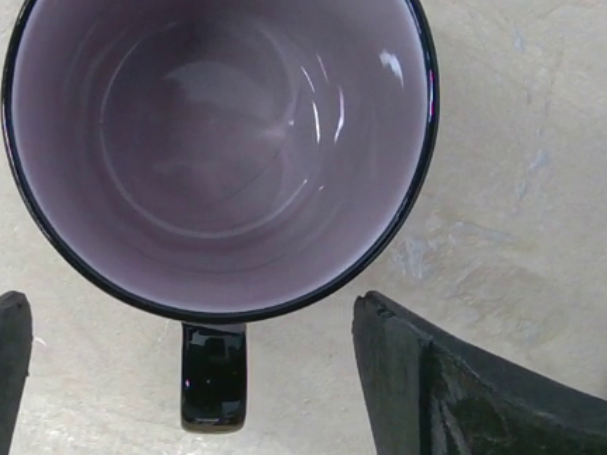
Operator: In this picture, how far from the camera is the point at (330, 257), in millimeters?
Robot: Close to 135 mm.
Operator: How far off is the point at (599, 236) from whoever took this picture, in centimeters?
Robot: It's roughly 25.0 cm from the lens.
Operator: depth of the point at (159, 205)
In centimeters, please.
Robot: I'd say 20.6 cm.
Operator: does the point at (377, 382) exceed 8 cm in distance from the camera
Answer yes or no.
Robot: yes
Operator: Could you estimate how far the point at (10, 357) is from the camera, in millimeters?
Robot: Depth: 122 mm.
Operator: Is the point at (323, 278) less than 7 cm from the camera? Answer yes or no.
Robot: no
